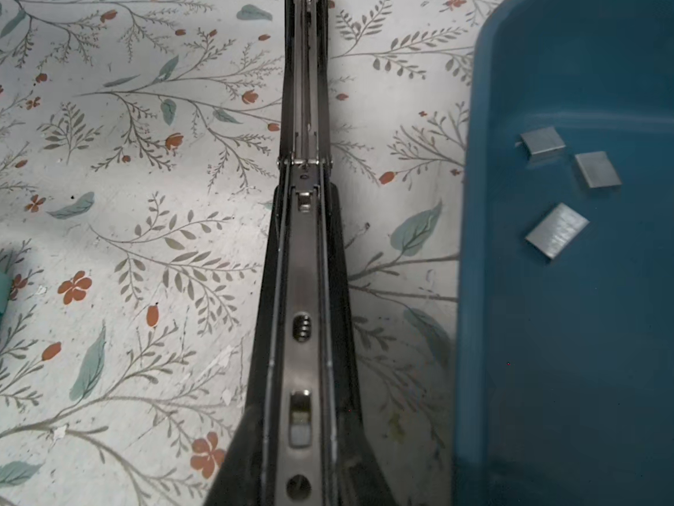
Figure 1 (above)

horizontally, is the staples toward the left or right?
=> right
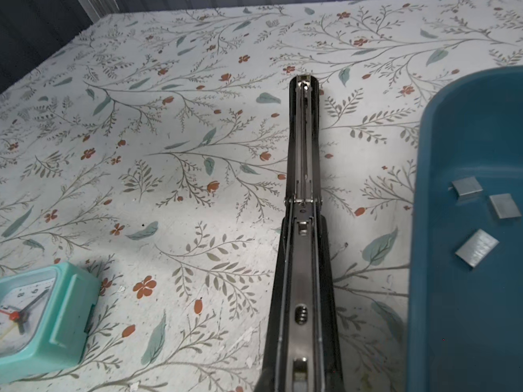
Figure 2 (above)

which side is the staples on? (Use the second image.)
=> right
